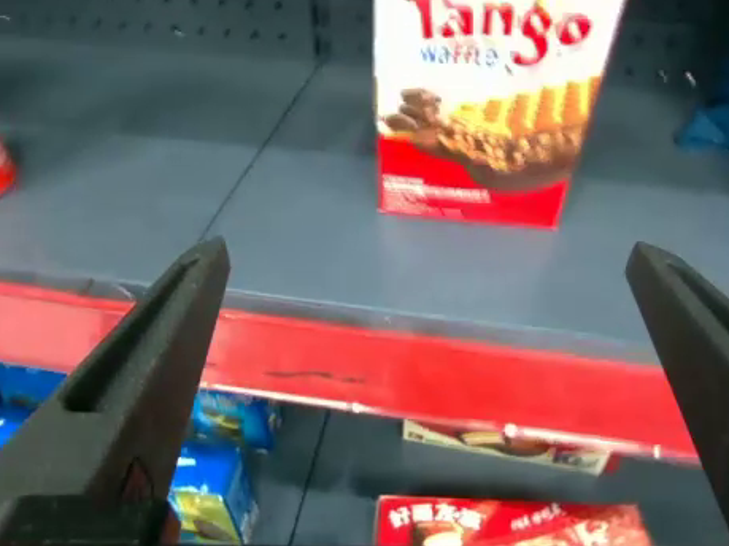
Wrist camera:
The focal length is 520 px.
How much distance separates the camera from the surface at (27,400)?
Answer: 0.582 m
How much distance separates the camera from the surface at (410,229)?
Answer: 0.296 m
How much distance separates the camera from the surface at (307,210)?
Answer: 0.306 m
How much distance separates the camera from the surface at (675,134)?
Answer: 0.376 m
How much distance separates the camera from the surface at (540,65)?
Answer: 0.241 m
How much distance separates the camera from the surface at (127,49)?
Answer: 0.486 m
